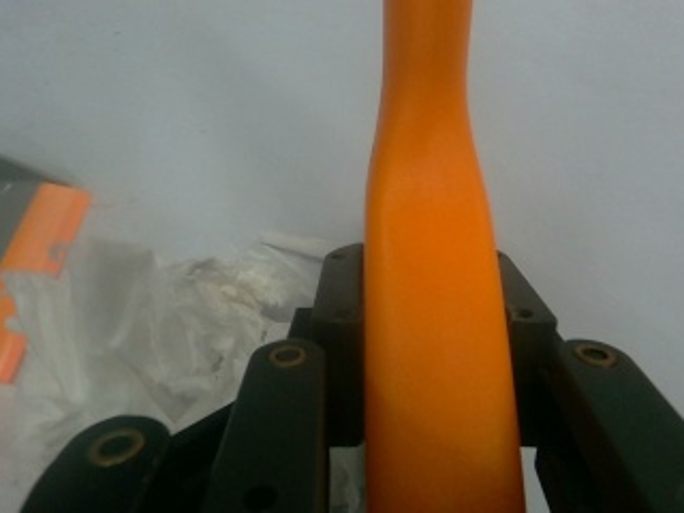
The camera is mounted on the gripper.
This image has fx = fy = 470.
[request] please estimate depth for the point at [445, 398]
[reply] 0.069 m or so.
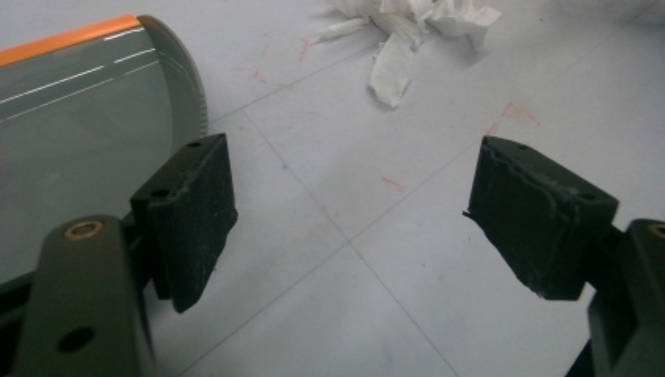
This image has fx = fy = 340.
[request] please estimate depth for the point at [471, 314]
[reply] 0.158 m or so.
